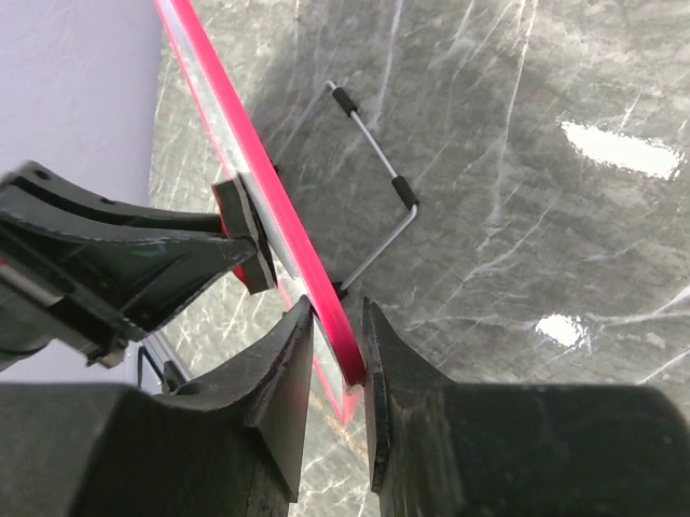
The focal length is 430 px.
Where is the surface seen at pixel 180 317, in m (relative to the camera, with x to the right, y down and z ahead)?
(-0.272, 0.096, 0.663)

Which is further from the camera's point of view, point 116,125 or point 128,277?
point 116,125

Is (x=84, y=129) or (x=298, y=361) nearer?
(x=298, y=361)

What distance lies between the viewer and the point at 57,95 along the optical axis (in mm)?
601

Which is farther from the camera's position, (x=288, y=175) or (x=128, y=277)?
(x=288, y=175)

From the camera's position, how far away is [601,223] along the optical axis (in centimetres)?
22.9

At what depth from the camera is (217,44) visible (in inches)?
20.08

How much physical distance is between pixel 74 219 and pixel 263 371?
0.178 metres

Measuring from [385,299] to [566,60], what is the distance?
0.206 metres

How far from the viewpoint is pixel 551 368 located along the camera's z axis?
0.836 ft

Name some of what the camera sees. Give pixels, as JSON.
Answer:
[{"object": "bent wire stand", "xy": [404, 193]}]

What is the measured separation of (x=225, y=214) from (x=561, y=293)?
19.8cm

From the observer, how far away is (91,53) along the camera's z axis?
23.75 inches

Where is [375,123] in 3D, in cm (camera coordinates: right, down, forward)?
(1.8, -10.7, 33.9)

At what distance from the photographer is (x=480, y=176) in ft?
0.913

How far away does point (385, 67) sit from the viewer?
32.7 centimetres

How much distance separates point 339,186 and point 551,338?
0.211 meters

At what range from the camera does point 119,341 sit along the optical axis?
0.231 metres
